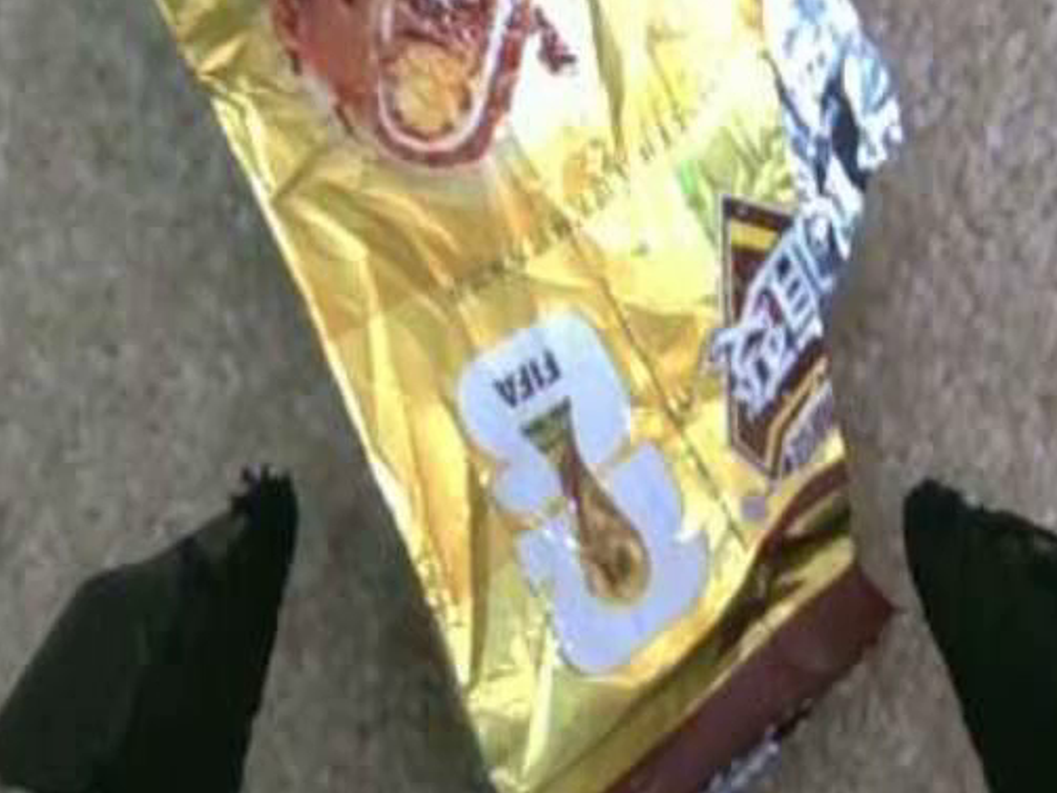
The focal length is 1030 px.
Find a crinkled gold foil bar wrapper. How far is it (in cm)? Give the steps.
Pixel: (553, 318)
Endpoints: (325, 354), (897, 105)
Size in pixels = √((897 - 325)² + (354 - 105)²) = 624 px
Actual size ≈ 7.0 cm
Distance from the camera = focal length × actual size / size in pixels = 1030 × 7.0 / 624 = 11.6 cm
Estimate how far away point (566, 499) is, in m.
0.115
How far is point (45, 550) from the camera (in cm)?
12.7
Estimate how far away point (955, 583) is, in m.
0.115
